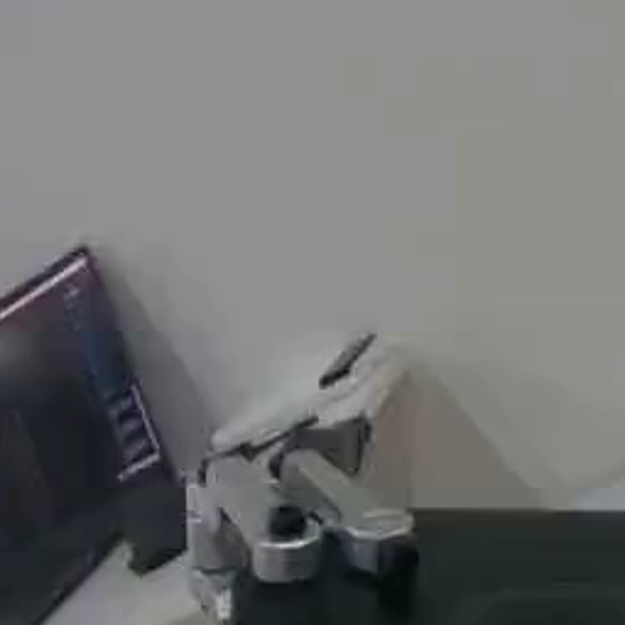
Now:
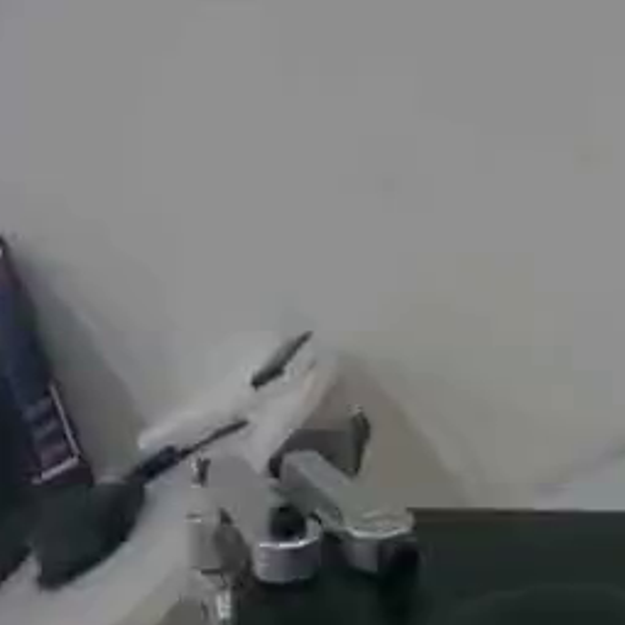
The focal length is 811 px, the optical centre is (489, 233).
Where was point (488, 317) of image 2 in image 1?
[547, 318]
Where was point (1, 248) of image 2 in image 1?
[86, 257]
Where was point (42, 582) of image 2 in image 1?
[135, 568]
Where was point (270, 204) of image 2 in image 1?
[336, 212]
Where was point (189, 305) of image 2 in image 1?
[261, 309]
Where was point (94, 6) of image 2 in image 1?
[171, 28]
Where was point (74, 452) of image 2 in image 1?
[155, 448]
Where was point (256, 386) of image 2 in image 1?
[324, 385]
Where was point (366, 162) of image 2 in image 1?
[427, 171]
